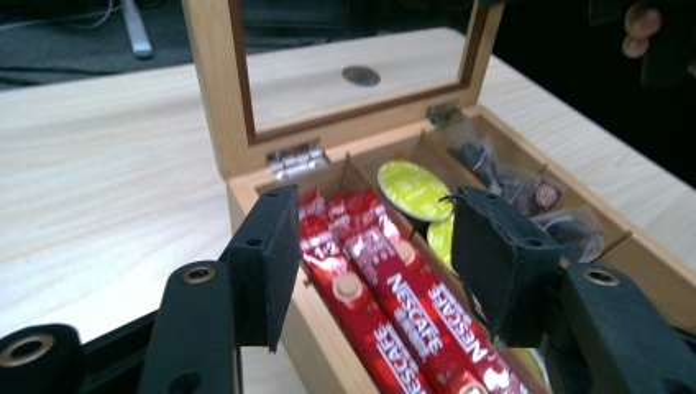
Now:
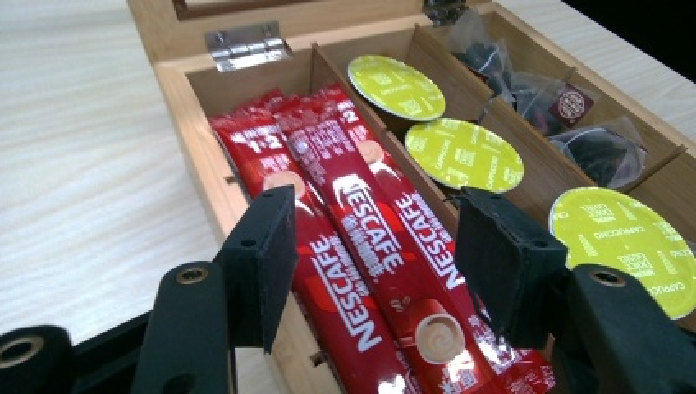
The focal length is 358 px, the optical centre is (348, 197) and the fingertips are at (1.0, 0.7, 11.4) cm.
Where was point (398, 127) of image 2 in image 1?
[420, 226]
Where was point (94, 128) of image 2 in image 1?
[150, 215]
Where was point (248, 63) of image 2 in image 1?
[297, 172]
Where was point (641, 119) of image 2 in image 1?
[597, 208]
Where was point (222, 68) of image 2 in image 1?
[277, 178]
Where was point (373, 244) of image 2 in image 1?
[420, 332]
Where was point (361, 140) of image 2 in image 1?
[396, 241]
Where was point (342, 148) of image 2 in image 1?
[386, 253]
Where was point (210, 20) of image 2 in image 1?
[271, 143]
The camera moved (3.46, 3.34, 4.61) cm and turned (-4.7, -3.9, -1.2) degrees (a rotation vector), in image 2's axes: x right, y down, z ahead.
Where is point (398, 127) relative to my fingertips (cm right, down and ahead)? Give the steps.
Same point in image 1: (420, 226)
Lens distortion: small
Without the rotation = (420, 226) rotated by (4.7, 3.9, 1.2) degrees = (445, 199)
Shift in y = 199 - 127 = 72 px
Pixels from centre = 199 - 197 = 2 px
Depth = (focal length * move down - pixels from centre * move ahead) / shift = (358 * 3.34 - 2 * 4.61) / 72 = (1195.72 - 9.22) / 72 = 1186.5 / 72 = 16.5 cm
Right of the camera = (x - centre x) * depth / focal length = (398 - 348) * 16.5 / 358 = 2.3 cm
Down from the camera = (y - centre y) * depth / focal length = (127 - 197) * 16.5 / 358 = -3.2 cm
Offset = (right, down, depth) - fingertips = (2.3, -3.2, 16.5) - (1.0, 0.7, 11.4) = (1.3, -3.9, 5.1) cm
Between the fingers? no
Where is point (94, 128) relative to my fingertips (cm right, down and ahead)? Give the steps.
Same point in image 1: (150, 215)
Lens distortion: small
Without the rotation = (150, 215) rotated by (4.7, 3.9, 1.2) degrees = (181, 182)
Shift in x = 181 - 94 = 87 px
Pixels from centre = 181 - 348 = -167 px
Depth = (focal length * move right - pixels from centre * move ahead) / shift = (358 * 3.46 - (-167) * 4.61) / 87 = (1238.68 - (-769.87)) / 87 = 2008.55 / 87 = 23.1 cm
Right of the camera ≈ -16.6 cm
Down from the camera ≈ -4.5 cm
Offset = (right, down, depth) - fingertips = (-16.6, -4.5, 23.1) - (1.0, 0.7, 11.4) = (-17.6, -5.2, 11.7) cm
Between the fingers? no
